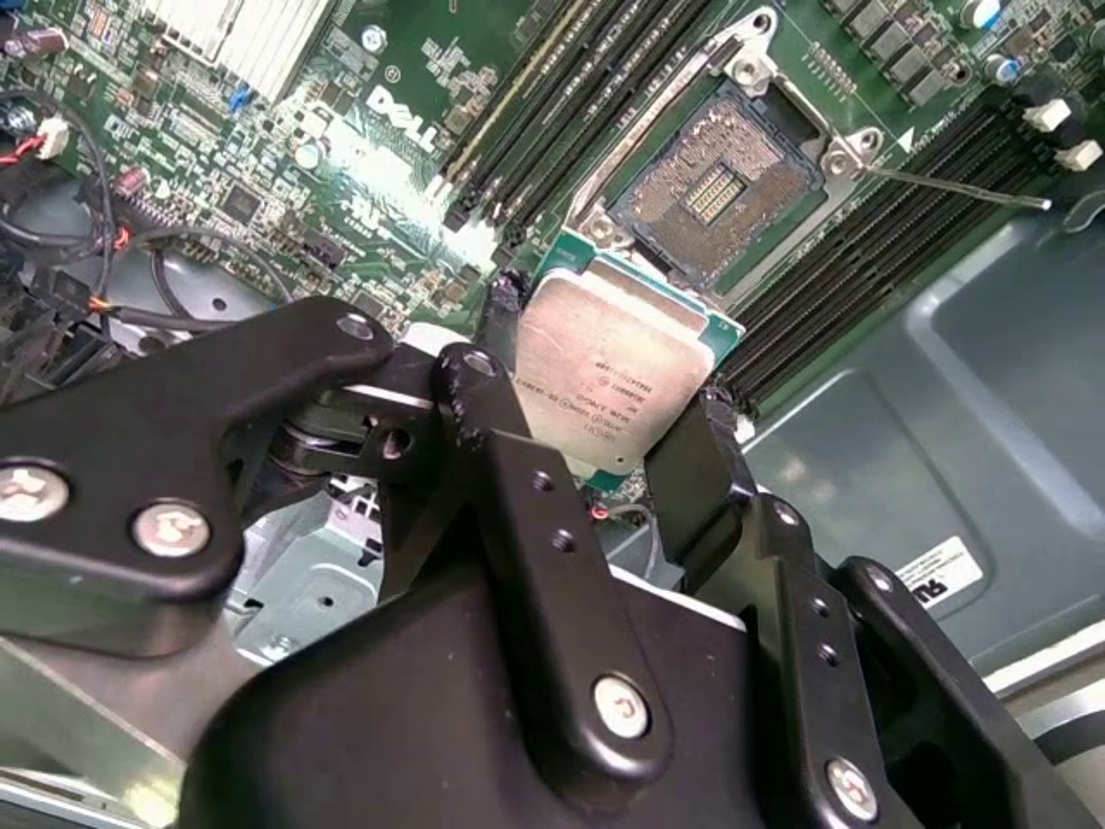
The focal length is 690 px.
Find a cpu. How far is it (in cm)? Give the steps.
Pixel: (603, 389)
Edges: (519, 313), (680, 414)
Apparent size = sqrt((680 - 519)^2 + (414 - 313)^2) = 190 px
Real size: about 4.3 cm
Distance from the camera = focal length * real size / apparent size = 690 * 4.3 / 190 = 15.6 cm
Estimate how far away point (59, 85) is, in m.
0.229
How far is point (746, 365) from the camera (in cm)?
28.6
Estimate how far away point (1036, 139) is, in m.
0.224
